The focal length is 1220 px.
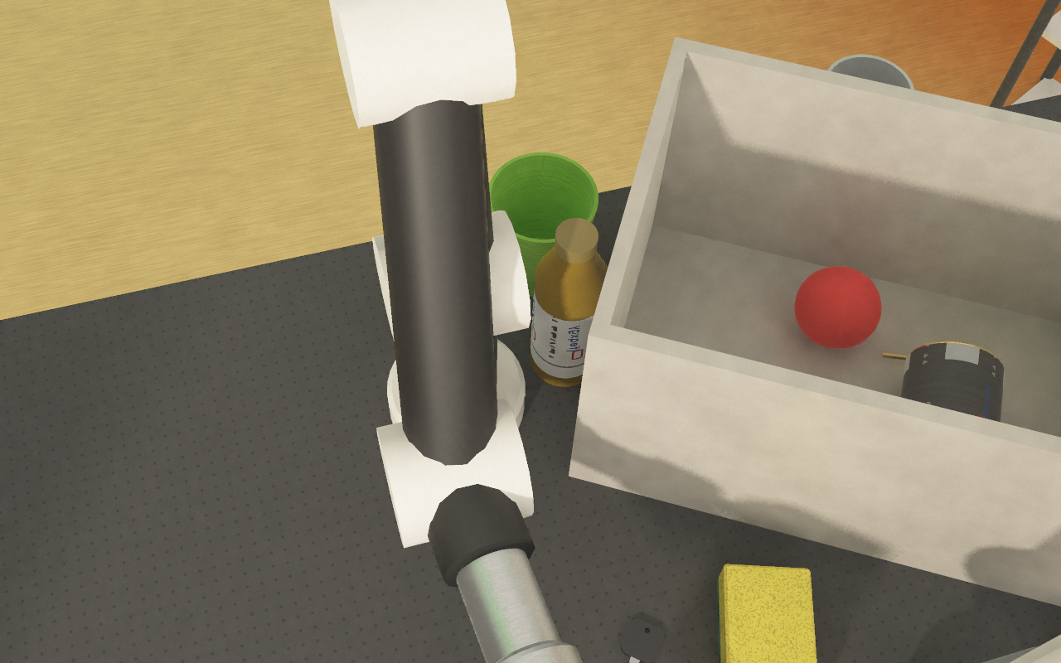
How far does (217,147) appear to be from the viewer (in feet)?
6.932

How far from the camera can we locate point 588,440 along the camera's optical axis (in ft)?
2.903

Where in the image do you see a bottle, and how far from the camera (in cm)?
(566,302), 87.9 cm

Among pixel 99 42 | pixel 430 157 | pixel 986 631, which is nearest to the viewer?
pixel 430 157

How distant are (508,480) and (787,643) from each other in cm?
23.8

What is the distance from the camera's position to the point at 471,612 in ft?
2.500

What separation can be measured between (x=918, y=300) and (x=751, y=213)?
0.534 feet

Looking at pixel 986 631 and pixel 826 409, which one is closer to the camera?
pixel 826 409

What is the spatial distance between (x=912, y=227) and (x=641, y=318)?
0.228 metres

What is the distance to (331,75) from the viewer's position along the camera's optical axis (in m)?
2.201

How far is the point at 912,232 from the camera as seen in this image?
981 millimetres

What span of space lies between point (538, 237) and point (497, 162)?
1.081 meters

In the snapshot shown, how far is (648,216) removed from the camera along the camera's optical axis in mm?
939

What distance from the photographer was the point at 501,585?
0.754 metres

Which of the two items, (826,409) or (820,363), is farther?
(820,363)

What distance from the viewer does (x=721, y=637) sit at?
87.5 cm

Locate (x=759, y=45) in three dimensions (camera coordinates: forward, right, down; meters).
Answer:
(2.267, 0.426, -0.530)

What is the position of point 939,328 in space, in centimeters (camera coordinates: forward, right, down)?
(102.1, 34.2, -0.2)
